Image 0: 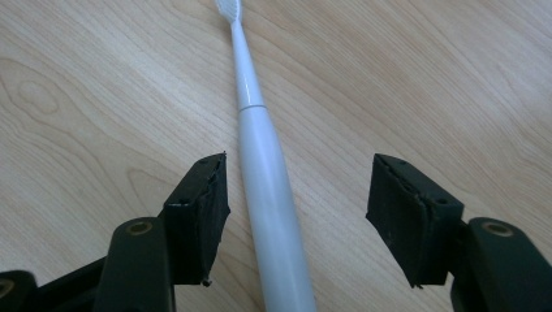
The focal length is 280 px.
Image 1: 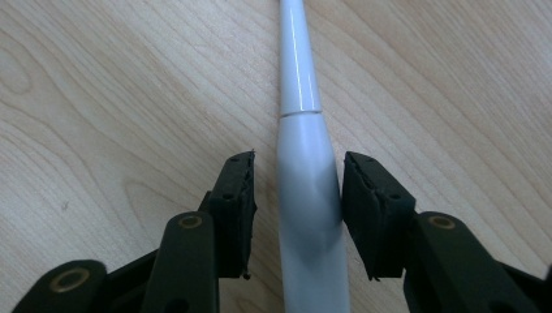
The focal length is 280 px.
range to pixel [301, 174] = 8.6 centimeters
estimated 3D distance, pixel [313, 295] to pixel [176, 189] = 6.7 centimeters
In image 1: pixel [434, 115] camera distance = 12.2 centimeters
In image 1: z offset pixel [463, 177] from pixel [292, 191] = 3.6 centimeters
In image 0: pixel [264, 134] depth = 15.5 centimeters
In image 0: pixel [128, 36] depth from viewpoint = 17.2 centimeters
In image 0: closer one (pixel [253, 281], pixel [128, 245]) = pixel [128, 245]
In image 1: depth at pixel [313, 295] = 8.6 centimeters
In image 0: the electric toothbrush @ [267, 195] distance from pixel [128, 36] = 12.9 centimeters
